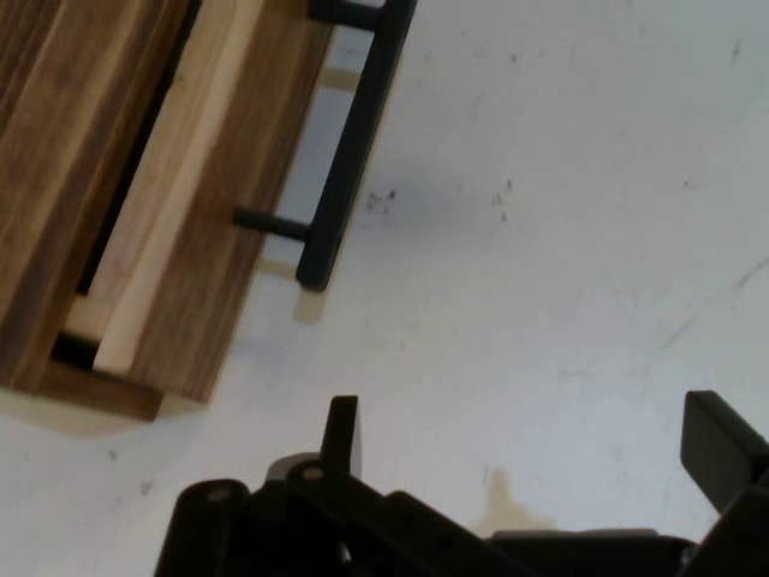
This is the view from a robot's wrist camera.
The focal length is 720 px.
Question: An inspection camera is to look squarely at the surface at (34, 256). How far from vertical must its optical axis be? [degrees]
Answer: 9 degrees

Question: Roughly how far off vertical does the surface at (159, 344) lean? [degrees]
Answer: 1 degree

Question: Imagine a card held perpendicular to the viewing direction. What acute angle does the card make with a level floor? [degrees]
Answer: 17 degrees

